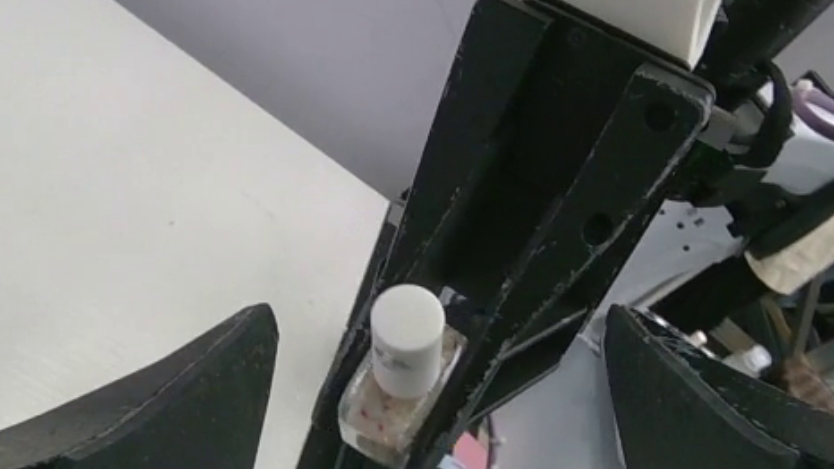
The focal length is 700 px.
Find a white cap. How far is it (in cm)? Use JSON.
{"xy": [408, 317], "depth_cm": 15.1}
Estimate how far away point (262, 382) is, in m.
0.14
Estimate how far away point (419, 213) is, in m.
0.20
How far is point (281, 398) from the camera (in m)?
0.57
